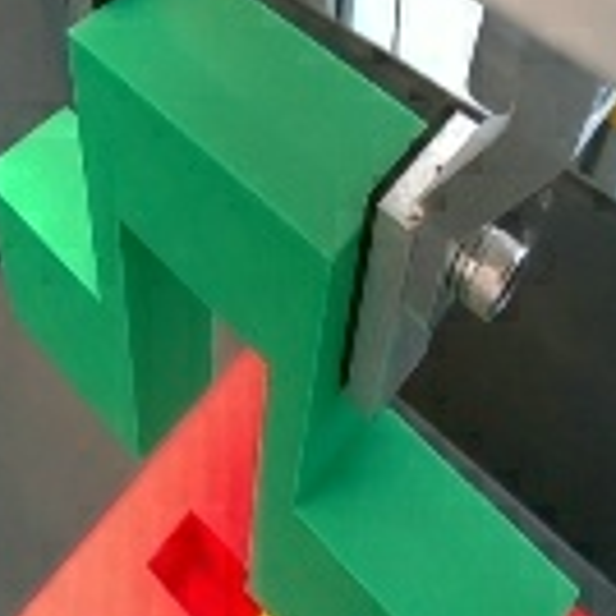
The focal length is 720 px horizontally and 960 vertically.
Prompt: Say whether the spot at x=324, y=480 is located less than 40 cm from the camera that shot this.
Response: yes

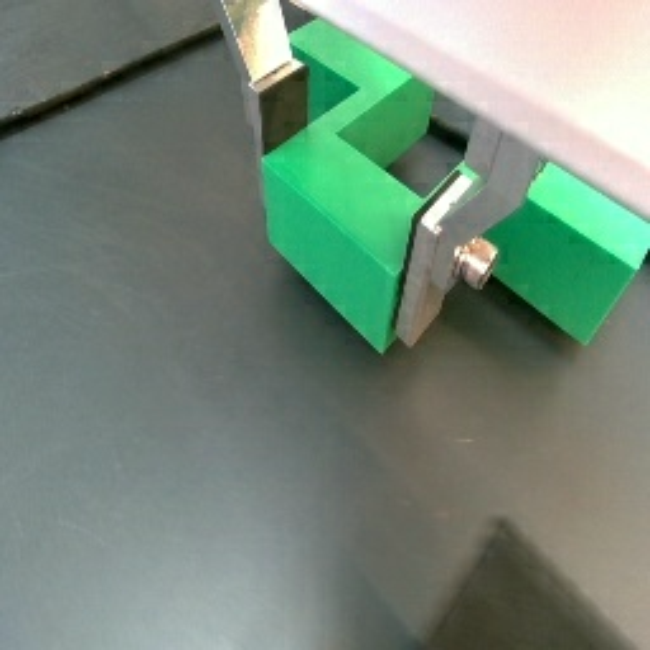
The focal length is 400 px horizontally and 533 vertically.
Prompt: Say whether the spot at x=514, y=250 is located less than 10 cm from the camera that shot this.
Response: no

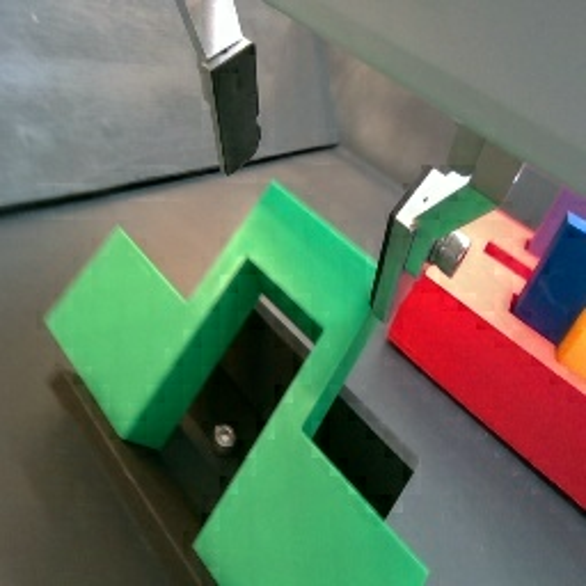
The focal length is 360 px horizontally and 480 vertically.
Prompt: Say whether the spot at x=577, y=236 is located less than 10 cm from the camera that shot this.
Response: no

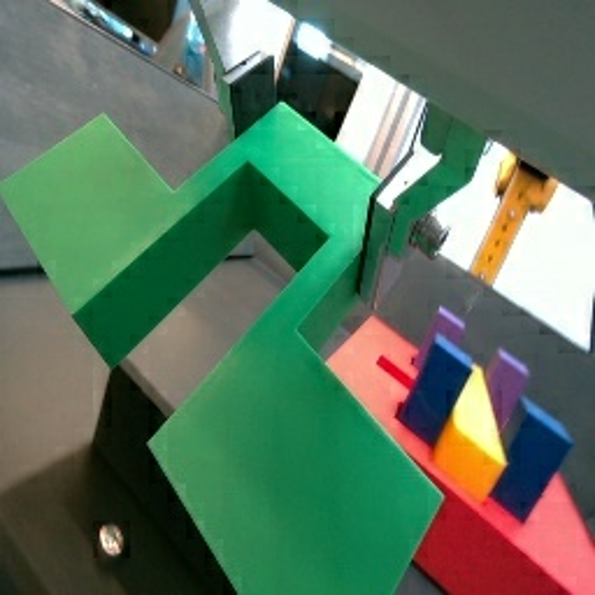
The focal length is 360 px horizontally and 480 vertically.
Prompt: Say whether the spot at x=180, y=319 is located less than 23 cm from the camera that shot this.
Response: no

